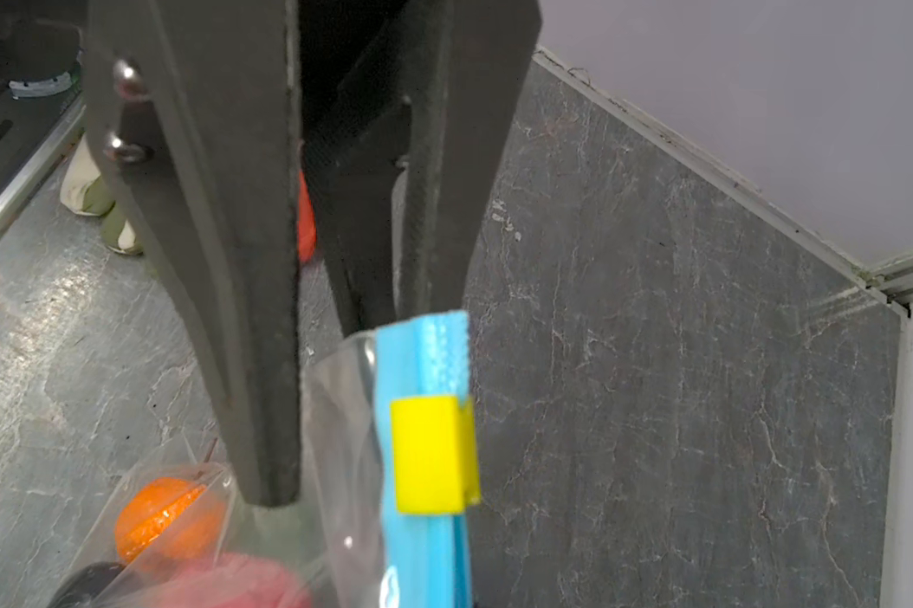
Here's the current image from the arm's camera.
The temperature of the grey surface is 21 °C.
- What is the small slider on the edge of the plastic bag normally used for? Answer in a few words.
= Opening and closing the bag
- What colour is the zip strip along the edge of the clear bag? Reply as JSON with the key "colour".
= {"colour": "light blue"}
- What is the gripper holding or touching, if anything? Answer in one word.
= Bag
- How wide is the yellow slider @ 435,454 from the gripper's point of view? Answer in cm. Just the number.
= 1.1
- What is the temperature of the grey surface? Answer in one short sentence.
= The grey surface is at 21 °C.
